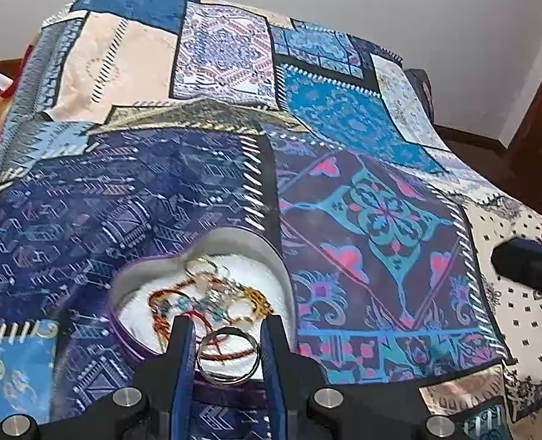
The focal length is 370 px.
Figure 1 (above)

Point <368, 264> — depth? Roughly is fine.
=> 27 centimetres.
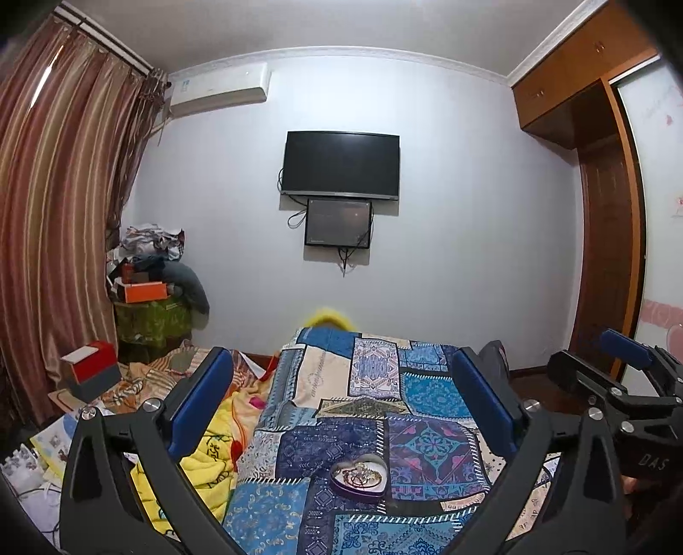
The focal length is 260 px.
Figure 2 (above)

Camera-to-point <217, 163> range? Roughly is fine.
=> 162 centimetres.
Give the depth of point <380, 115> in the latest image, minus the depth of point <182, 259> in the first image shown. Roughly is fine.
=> 137 centimetres.
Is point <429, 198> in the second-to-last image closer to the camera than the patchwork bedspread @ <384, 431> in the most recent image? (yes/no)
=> Yes.
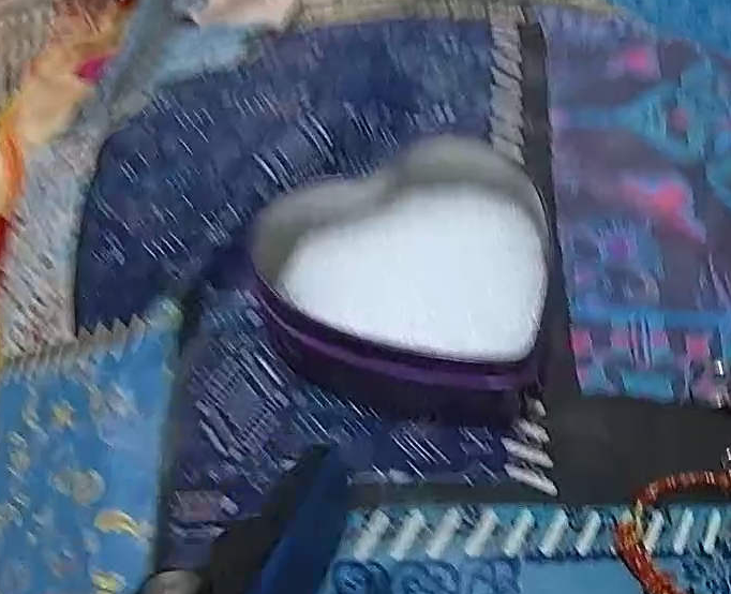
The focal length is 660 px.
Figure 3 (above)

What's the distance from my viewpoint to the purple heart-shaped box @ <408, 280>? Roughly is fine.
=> 21 centimetres.
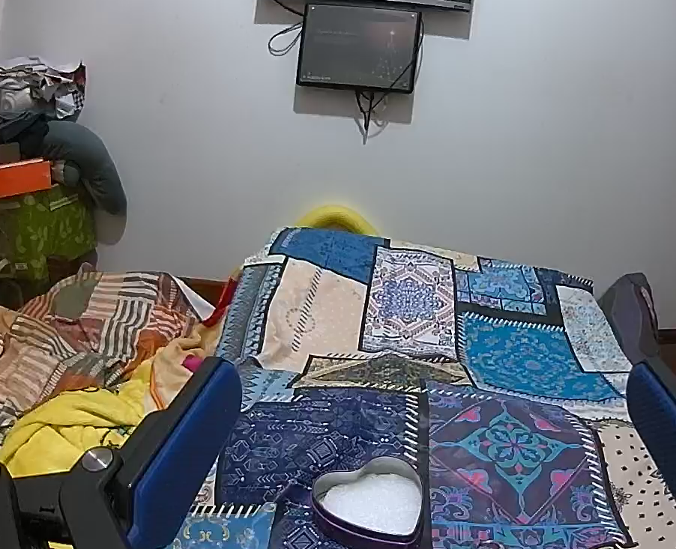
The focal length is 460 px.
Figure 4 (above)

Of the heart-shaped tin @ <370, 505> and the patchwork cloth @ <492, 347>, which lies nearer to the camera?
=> The heart-shaped tin.
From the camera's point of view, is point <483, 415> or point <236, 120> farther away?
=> Point <236, 120>.
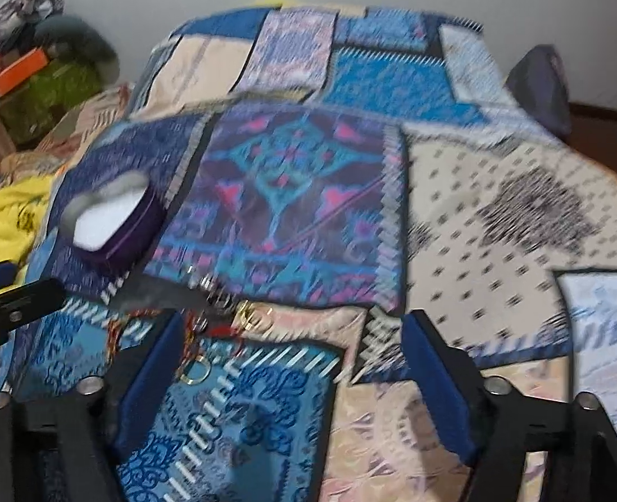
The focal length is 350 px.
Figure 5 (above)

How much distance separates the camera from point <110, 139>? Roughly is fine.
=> 40 centimetres.
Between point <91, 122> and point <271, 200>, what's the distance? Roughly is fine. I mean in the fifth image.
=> 100 centimetres.
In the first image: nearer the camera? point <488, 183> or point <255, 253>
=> Point <255, 253>.
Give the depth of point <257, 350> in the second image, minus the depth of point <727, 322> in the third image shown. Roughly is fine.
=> 153 centimetres.
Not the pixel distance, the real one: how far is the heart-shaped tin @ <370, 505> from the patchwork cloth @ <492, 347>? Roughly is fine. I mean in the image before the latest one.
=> 50 centimetres.
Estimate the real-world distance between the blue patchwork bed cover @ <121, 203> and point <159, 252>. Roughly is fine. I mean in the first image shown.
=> 4 centimetres.
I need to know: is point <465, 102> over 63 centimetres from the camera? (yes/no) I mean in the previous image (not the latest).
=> Yes.
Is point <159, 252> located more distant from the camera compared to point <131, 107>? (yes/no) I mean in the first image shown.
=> No.
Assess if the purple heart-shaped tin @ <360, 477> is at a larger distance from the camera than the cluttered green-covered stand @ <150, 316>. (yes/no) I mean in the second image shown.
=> No.
